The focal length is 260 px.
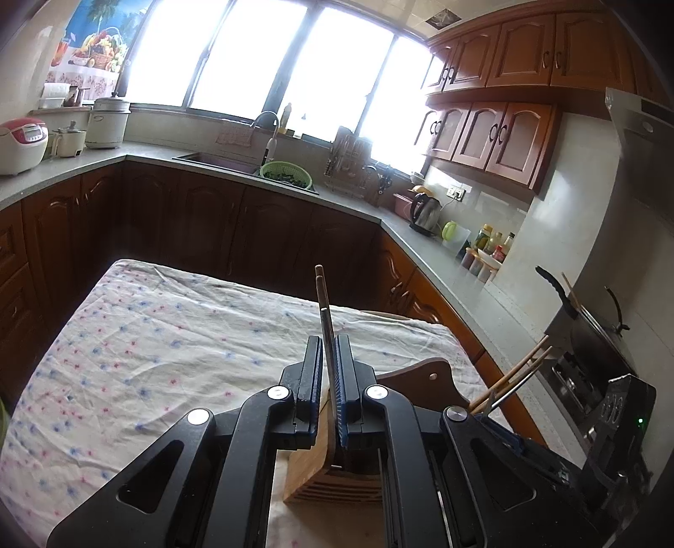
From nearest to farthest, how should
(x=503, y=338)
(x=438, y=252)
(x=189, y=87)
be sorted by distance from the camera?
(x=503, y=338), (x=438, y=252), (x=189, y=87)

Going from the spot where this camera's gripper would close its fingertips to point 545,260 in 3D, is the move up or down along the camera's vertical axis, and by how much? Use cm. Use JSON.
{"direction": "up", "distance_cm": 9.4}

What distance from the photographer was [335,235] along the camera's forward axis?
4.398 feet

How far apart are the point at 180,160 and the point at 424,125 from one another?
159.6 cm

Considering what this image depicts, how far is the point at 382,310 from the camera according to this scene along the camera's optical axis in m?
1.131

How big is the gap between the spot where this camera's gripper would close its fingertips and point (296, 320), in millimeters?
326

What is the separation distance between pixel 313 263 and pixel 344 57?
5.253 feet

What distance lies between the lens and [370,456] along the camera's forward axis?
161mm

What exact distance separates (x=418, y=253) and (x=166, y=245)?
126.5 cm

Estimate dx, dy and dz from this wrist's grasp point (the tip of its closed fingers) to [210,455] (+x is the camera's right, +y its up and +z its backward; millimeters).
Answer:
(-32, -16, 75)

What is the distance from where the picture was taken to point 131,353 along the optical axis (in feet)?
0.854

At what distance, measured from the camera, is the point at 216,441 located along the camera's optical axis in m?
0.061

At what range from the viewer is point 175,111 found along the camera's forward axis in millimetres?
1388

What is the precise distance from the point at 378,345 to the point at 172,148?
1.723m

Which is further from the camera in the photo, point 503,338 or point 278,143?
point 278,143

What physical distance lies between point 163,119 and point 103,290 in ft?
5.658

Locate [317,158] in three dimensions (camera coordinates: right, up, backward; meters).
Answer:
(-0.044, 0.792, -1.618)

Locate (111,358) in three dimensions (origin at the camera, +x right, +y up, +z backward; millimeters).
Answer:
(-272, -104, -238)

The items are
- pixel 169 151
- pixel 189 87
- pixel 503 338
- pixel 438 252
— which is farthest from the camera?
pixel 189 87

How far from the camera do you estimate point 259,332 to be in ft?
1.303

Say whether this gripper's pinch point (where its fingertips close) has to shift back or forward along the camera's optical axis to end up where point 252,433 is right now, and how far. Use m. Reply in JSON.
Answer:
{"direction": "back", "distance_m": 0.070}

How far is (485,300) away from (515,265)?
0.217m

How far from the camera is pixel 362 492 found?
0.158 metres

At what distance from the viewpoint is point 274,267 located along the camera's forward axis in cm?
139.5

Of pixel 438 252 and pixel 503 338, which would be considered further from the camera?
pixel 438 252

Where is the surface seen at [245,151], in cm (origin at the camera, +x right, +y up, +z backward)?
(-52.1, 83.0, -153.2)
